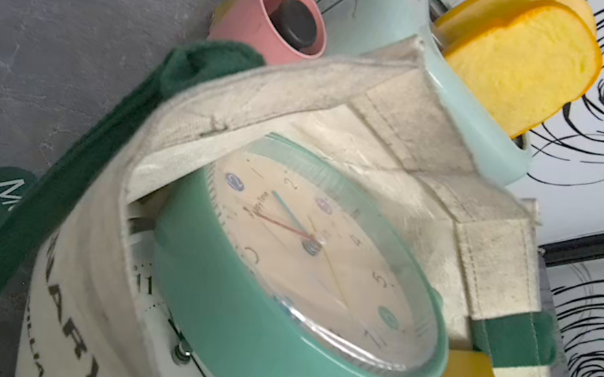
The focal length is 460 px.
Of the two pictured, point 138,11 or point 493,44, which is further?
point 493,44

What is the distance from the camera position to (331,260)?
0.198 meters

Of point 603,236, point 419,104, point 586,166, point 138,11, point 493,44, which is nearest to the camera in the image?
point 419,104

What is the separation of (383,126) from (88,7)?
0.274m

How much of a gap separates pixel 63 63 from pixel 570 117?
671 millimetres

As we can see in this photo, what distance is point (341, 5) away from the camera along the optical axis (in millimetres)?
408

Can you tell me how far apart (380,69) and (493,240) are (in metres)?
0.118

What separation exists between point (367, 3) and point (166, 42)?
0.574 ft

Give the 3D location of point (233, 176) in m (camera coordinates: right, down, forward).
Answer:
(-0.028, -0.004, 0.184)

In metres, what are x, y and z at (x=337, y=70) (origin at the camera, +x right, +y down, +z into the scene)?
(0.011, -0.039, 0.170)

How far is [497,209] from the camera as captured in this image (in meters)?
0.254

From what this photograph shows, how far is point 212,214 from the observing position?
156mm

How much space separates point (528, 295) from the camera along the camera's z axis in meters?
0.268

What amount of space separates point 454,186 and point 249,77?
14.2cm

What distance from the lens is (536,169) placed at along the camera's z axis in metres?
0.829

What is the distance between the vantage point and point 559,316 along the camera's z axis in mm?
974

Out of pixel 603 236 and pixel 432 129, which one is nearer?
pixel 432 129

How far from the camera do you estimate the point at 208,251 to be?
151 mm

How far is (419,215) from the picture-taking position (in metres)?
0.253

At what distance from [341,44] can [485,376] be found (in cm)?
24.4

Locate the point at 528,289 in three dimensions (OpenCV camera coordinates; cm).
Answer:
(10.3, 4.5, 26.7)

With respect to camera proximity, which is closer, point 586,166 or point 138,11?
point 138,11

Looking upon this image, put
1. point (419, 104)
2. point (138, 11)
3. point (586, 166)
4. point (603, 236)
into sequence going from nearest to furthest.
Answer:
point (419, 104), point (138, 11), point (586, 166), point (603, 236)
